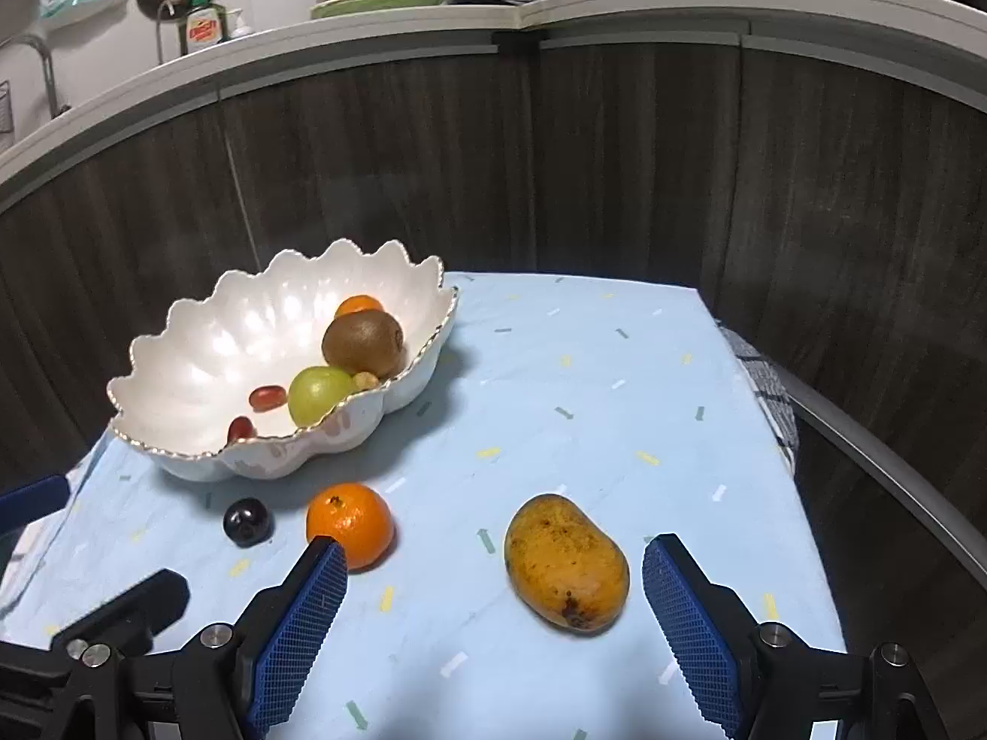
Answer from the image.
What's the grasp width for the mango in cm? 4.7 centimeters.
